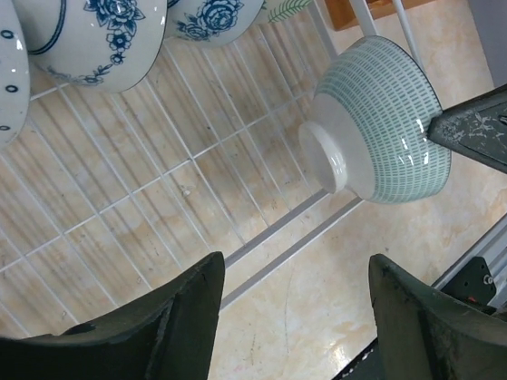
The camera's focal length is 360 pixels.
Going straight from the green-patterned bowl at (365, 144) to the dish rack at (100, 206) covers 22 centimeters.
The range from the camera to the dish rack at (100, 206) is 29 centimeters.
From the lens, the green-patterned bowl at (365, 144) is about 20 centimeters away.
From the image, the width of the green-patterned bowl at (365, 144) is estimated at 9 centimeters.
